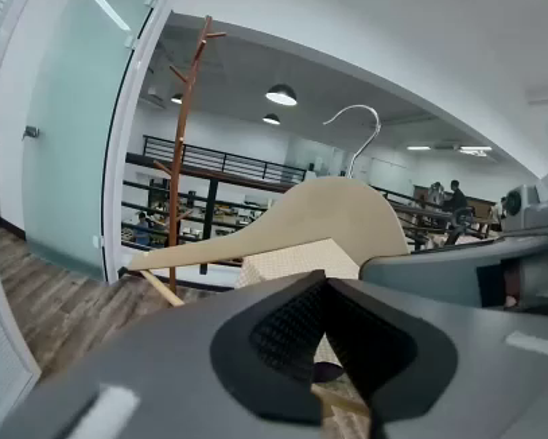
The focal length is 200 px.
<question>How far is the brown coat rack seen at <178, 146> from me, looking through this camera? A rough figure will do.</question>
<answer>3 feet</answer>
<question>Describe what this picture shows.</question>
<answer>A wrist or gripper camera view shows dark gripper jaws near a pale wooden clothes hanger, with a brown coat rack, a frosted glass door and a railed open area with people behind.</answer>
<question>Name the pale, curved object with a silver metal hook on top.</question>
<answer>It is a wooden clothes hanger.</answer>
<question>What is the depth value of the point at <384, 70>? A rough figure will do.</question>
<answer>5 feet</answer>
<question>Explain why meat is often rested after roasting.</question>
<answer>Resting lets the juices settle back into the meat, so less is lost when it is cut.</answer>
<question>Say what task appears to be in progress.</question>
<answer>A gripper seems to be handling a clothes hanger, perhaps to hang it on the coat rack.</answer>
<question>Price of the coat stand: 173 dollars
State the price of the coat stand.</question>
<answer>173 dollars</answer>
